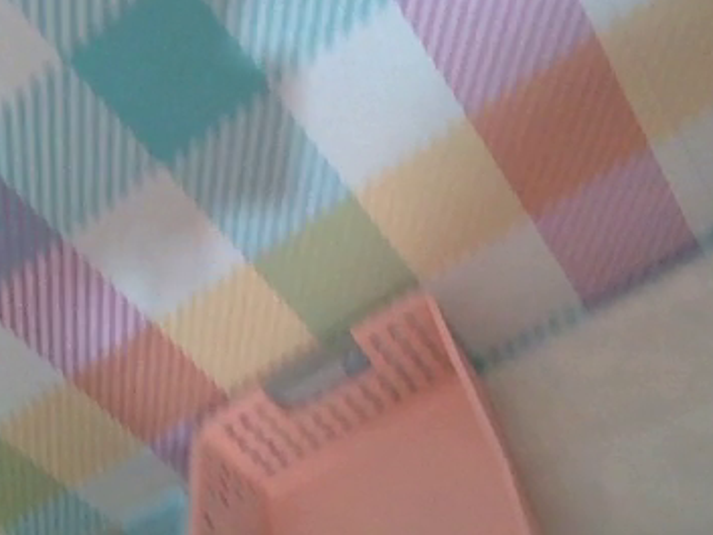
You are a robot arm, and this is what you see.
* **farthest of the point at x=130, y=379 and the point at x=438, y=523:** the point at x=130, y=379
* **depth at the point at x=84, y=106:** 48 cm
* **measured depth of the point at x=393, y=388:** 58 cm
